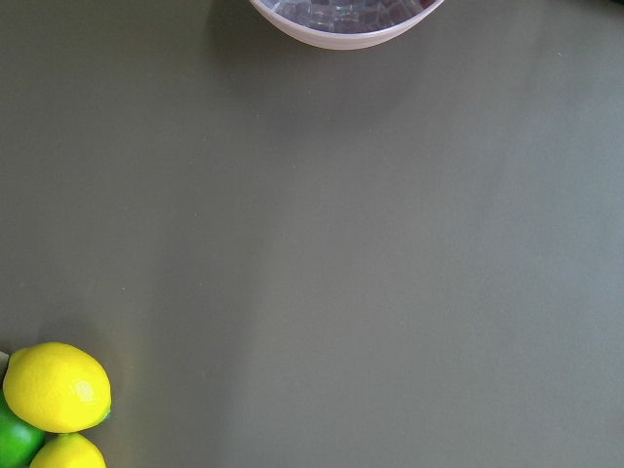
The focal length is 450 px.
Does pixel (566,230) lie beyond 58 centimeters of the camera? Return a boolean.
False
How far into the scene is pixel (169,277), counting from the camera?
Approximately 42.0 centimeters
Find the distance between pixel (469,78) and the camera.
Approximately 42.0 centimeters
depth of pixel (67,209)
Approximately 42.0 centimeters
